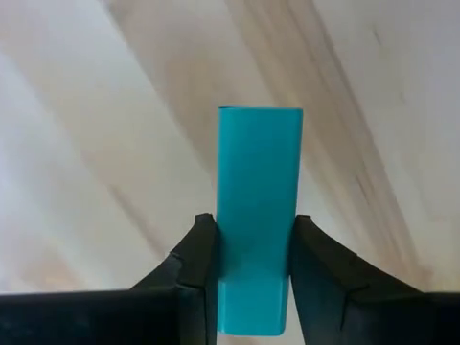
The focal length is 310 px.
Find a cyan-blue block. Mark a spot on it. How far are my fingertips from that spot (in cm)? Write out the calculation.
Where the fingertips would meet: at (257, 229), depth ≈ 11.0 cm
Cyan-blue block: at (259, 135), depth ≈ 8.8 cm
Ahead = object depth - fingertip depth = 8.8 - 11.0 = -2.2 cm
Right of the fingertips ≈ -0.2 cm
Down from the fingertips ≈ -3.0 cm
Distance = √(ahead² + right² + down²) = √((-2.2)² + (-0.2)² + (-3.0)²) = 3.7 cm
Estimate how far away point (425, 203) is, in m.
0.163
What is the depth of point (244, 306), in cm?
9.6
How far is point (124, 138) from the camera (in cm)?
14.2
